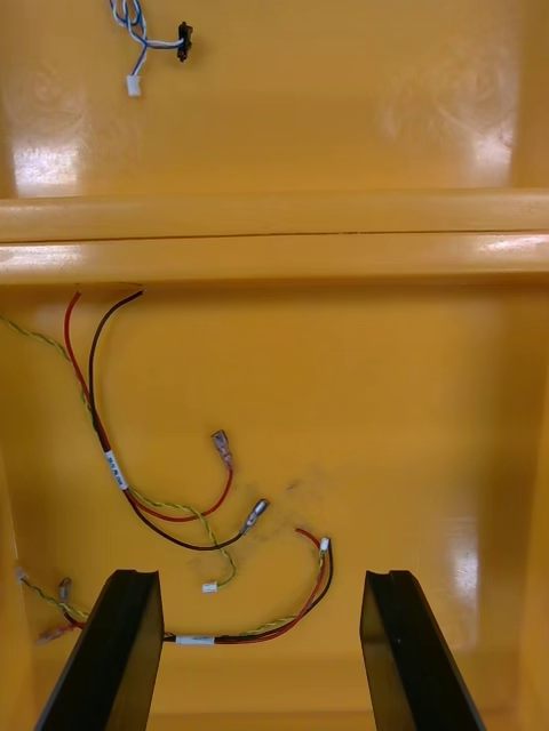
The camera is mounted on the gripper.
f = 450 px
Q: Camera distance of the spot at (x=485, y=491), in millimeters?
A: 252 mm.
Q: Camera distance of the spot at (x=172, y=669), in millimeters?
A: 273 mm.
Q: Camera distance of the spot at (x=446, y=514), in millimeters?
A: 254 mm.
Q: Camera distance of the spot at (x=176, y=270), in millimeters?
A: 166 mm.
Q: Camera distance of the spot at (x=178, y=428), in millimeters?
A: 244 mm.
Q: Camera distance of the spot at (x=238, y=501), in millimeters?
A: 252 mm.
